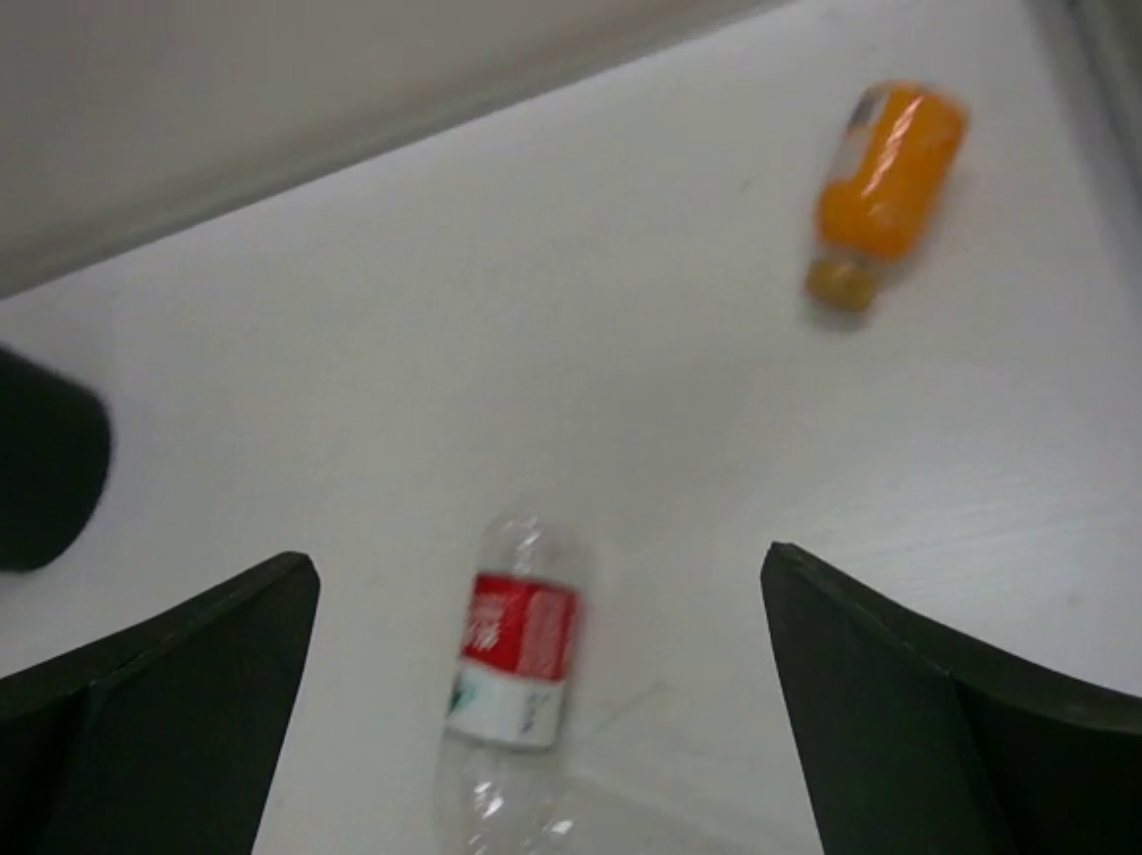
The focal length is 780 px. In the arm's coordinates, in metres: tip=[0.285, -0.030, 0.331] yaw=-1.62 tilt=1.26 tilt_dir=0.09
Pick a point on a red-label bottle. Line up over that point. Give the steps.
Red-label bottle: pixel (512, 660)
Where the gripper would land: (784, 687)
Offset right in the image: about -0.133 m
Offset up in the image: about 0.014 m
Image right, in the arm's axes = (cos(yaw), sin(yaw)) = (cos(-1.62), sin(-1.62)) = (-0.049, -0.999)
Image up, in the arm's axes = (-sin(yaw), cos(yaw)) = (0.999, -0.049)
Move = offset right * image right + offset up * image up = -0.133 * (-0.049, -0.999) + 0.014 * (0.999, -0.049) = (0.021, 0.132) m
New position = tip + move = (0.285, -0.030) + (0.021, 0.132) = (0.306, 0.102) m
Length of the move = sqrt(0.021^2 + 0.132^2) = 0.134 m
Already lined up (within 0.02 m)? 0.134 >= 0.02, so no
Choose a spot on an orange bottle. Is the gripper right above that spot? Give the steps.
Orange bottle: pixel (884, 178)
Where the gripper would land: (784, 687)
Offset right in the image: about 0.089 m
Offset up in the image: about 0.257 m
Image right, in the arm's axes = (cos(yaw), sin(yaw)) = (cos(-1.62), sin(-1.62)) = (-0.049, -0.999)
Image up, in the arm's axes = (-sin(yaw), cos(yaw)) = (0.999, -0.049)
Move = offset right * image right + offset up * image up = 0.089 * (-0.049, -0.999) + 0.257 * (0.999, -0.049) = (0.252, -0.102) m
New position = tip + move = (0.285, -0.030) + (0.252, -0.102) = (0.537, -0.132) m
Length of the move = sqrt(0.252^2 + (-0.102)^2) = 0.272 m
Lined up (within 0.02 m)? 0.272 >= 0.02, so no
